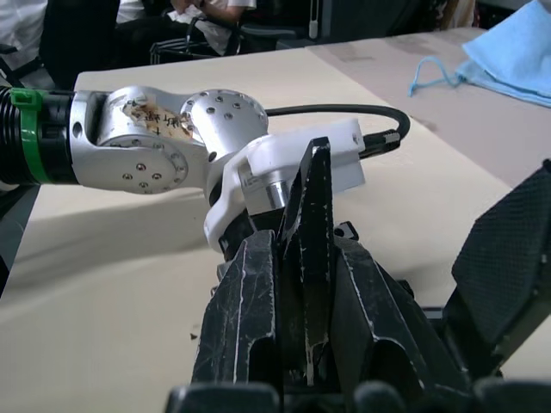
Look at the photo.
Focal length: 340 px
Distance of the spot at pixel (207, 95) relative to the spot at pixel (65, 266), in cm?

15.6

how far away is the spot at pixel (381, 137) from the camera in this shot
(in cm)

15.3

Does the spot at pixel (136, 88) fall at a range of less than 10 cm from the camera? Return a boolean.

false

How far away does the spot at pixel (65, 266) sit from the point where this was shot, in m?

0.236

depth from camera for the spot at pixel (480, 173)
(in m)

0.304

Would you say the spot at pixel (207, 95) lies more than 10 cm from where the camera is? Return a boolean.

true

